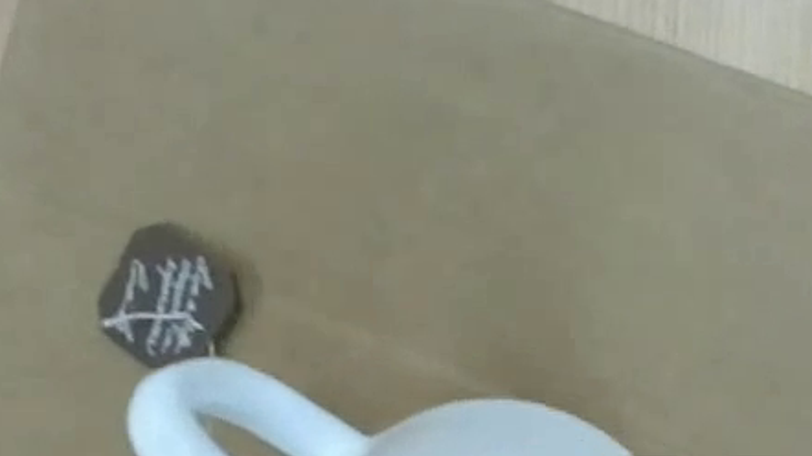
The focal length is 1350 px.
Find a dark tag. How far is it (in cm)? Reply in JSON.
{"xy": [168, 304], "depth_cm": 28.3}
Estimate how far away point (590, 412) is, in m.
0.27
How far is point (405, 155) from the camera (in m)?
0.27
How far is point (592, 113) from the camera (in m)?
0.26
